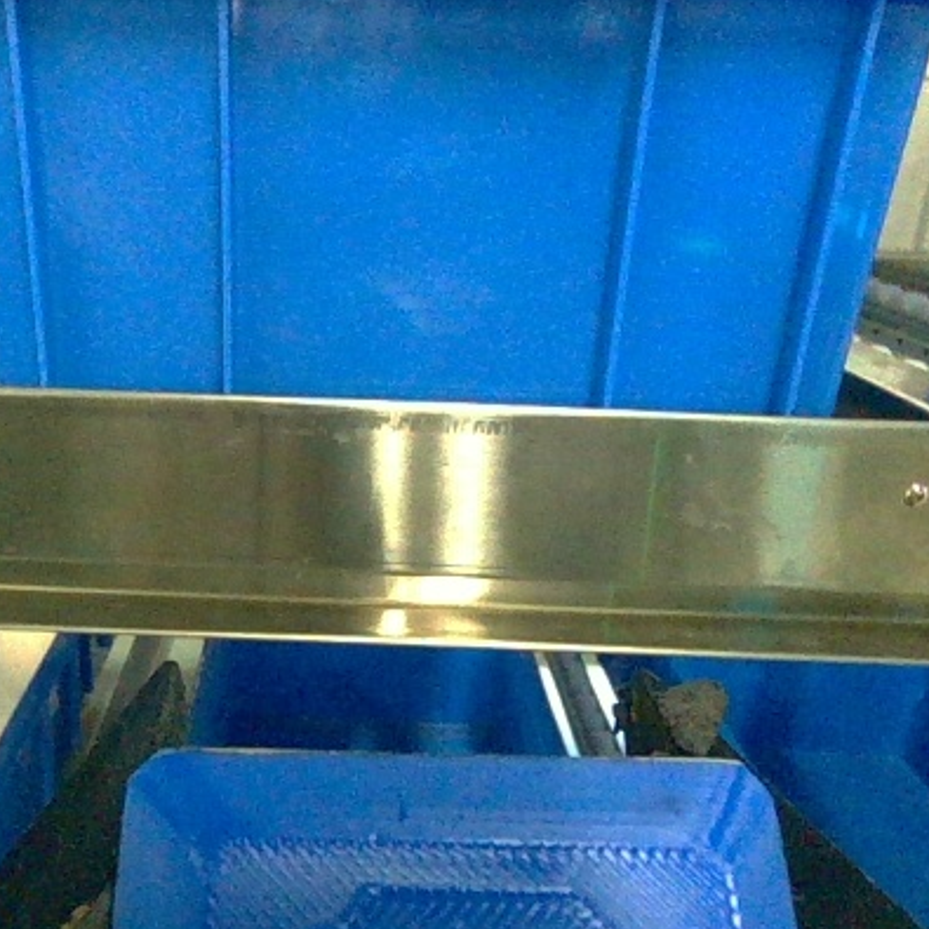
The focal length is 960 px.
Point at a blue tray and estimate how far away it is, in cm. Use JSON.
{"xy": [304, 894], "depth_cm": 6.1}
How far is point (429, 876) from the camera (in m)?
0.062
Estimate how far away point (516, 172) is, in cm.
30.8
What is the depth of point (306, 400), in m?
0.313
